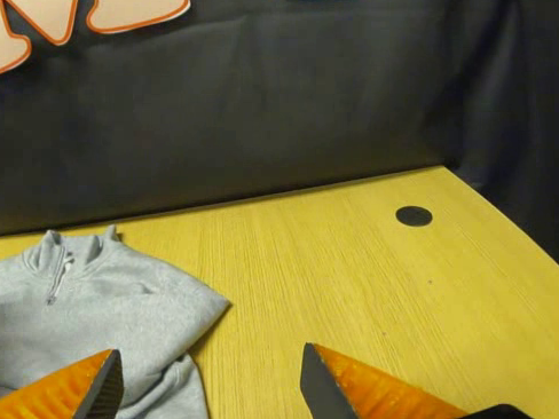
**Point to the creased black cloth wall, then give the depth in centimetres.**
(218, 93), 52.2 centimeters

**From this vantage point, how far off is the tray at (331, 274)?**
not in frame

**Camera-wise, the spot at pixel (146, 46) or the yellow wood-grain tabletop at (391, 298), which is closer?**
the yellow wood-grain tabletop at (391, 298)

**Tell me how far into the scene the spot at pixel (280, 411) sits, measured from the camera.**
27.6 centimeters

